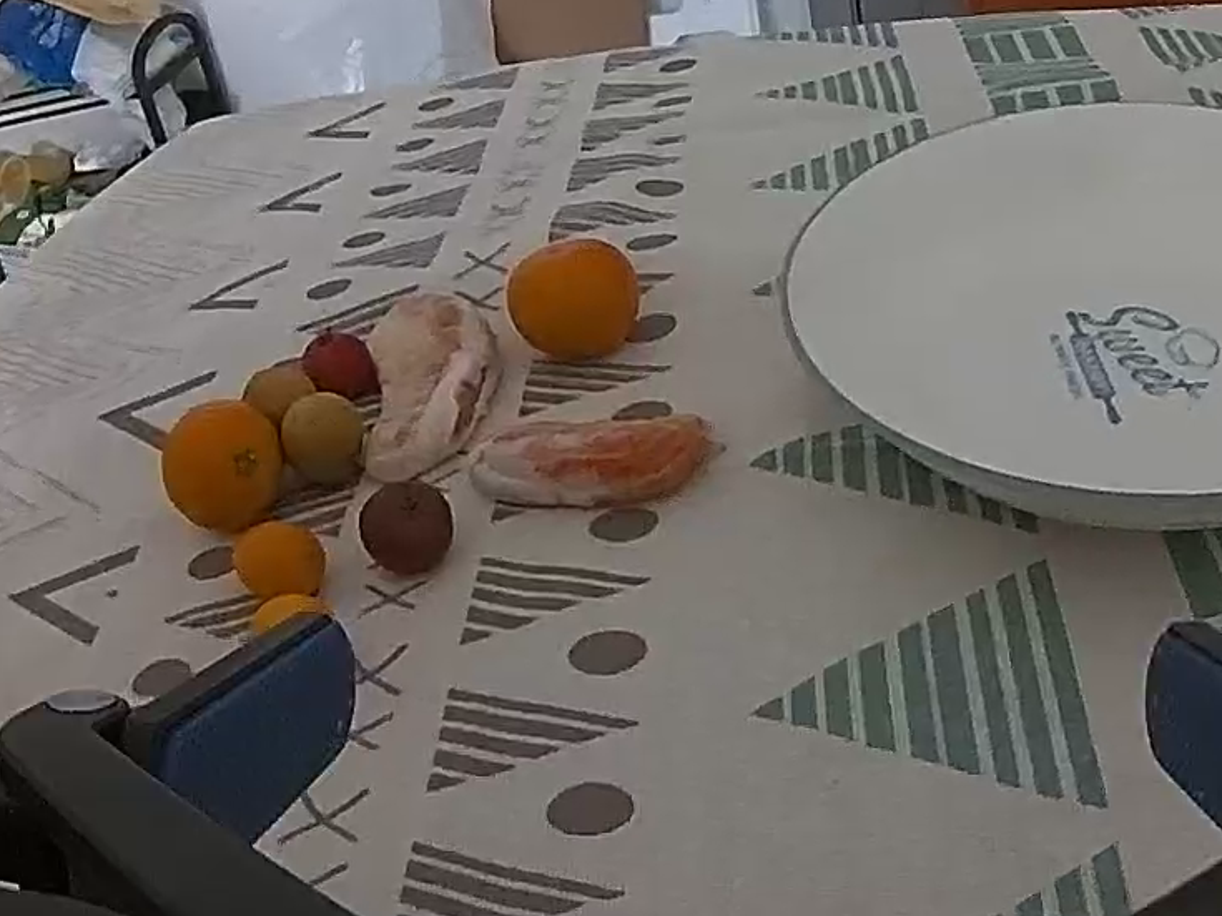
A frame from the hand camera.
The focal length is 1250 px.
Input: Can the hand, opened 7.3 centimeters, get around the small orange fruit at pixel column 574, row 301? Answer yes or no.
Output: Yes.
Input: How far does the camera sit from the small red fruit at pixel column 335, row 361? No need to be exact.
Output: Its depth is about 39 centimeters.
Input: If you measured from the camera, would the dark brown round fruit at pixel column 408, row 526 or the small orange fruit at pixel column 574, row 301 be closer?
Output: It looks like the dark brown round fruit is nearer.
